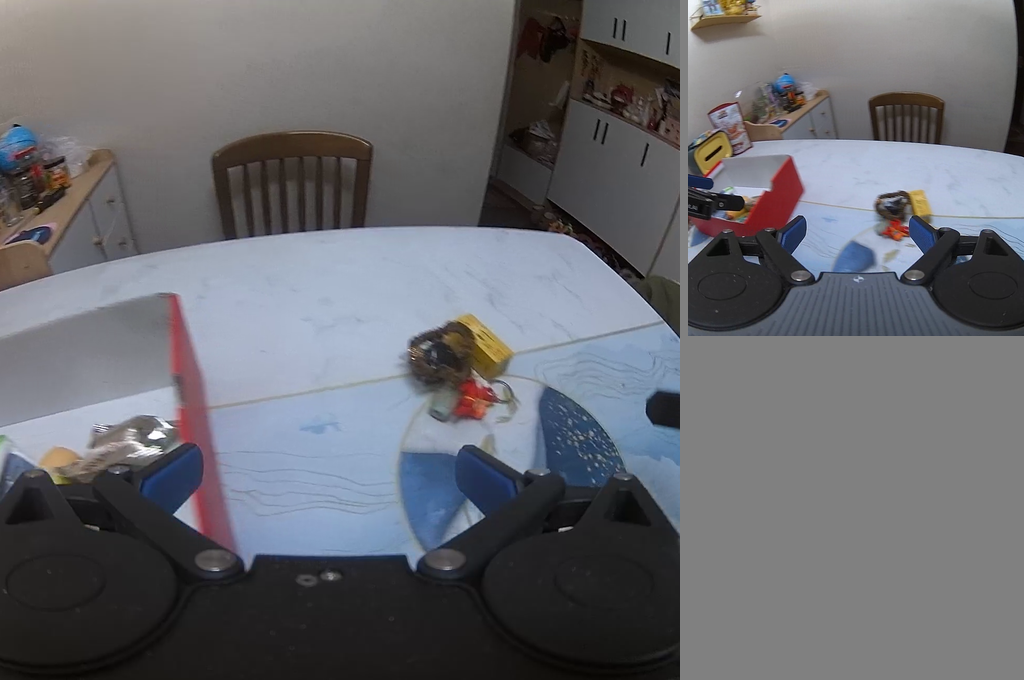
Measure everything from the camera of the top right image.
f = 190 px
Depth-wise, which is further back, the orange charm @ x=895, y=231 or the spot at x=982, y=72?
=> the spot at x=982, y=72
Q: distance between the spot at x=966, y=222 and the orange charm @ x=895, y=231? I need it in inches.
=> 6.1 inches
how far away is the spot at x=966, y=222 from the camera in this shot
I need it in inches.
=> 13.3 inches
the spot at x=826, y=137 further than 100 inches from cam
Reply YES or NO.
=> NO
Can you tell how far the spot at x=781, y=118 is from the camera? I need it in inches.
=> 37.0 inches
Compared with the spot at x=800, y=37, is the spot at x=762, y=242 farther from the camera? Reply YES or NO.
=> NO
